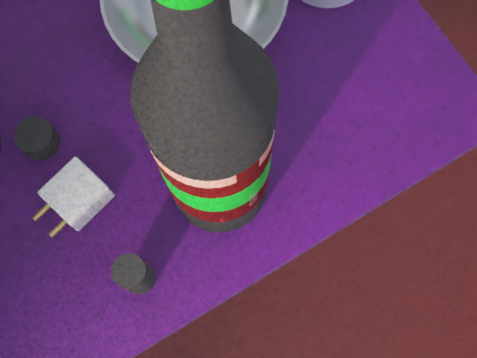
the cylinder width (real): 23 millimetres.
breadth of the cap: 37 millimetres.
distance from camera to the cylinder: 413 millimetres.
